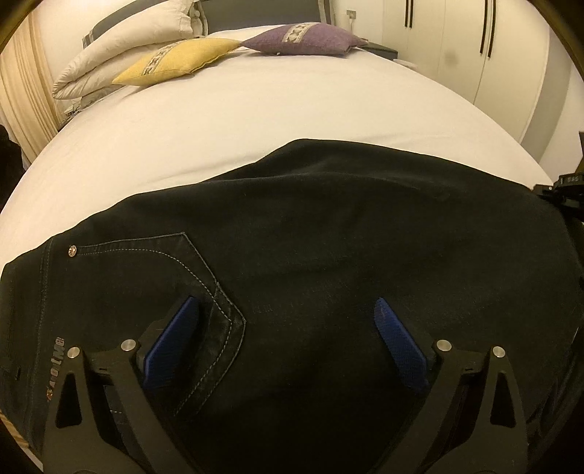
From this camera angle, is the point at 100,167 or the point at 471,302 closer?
the point at 471,302

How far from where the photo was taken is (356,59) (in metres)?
0.548

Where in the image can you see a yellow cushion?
(178, 58)

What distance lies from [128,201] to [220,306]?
0.470 feet

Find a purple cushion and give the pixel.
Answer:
(302, 39)

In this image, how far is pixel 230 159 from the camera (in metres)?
0.200

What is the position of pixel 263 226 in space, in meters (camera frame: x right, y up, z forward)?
(-0.014, 0.008, 0.135)

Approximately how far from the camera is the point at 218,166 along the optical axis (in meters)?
0.195

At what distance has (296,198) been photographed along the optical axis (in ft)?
0.473

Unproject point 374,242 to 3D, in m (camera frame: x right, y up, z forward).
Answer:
(0.051, -0.001, 0.126)

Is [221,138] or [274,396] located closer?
[274,396]

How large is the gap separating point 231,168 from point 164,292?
12.3 cm

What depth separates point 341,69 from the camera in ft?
1.400

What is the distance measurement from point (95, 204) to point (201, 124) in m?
0.169

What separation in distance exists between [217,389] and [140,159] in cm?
26.5

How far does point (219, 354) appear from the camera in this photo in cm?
9.8

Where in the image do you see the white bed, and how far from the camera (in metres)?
[225,120], 0.255 metres

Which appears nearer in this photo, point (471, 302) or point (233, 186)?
point (471, 302)

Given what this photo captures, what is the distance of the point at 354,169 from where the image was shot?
0.168m

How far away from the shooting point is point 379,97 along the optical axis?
30.1 cm
